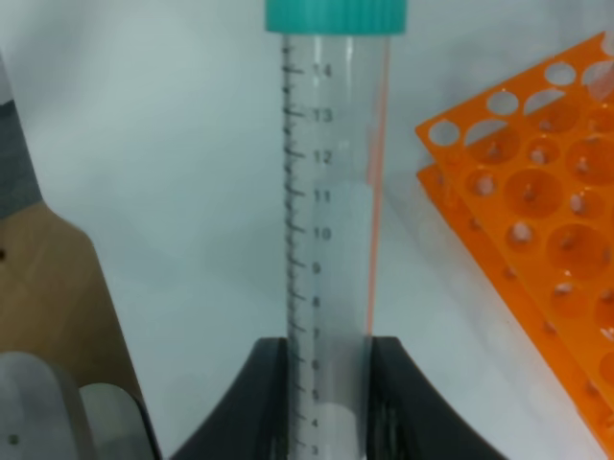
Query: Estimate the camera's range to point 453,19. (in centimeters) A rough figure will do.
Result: about 42 cm
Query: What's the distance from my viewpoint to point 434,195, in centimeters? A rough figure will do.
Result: about 36 cm
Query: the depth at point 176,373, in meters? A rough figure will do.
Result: about 0.35 m
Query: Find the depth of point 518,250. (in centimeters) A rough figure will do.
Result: about 29 cm
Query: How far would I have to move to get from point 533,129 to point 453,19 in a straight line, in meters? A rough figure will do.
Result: about 0.14 m
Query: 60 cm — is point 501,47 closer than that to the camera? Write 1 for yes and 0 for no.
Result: 1
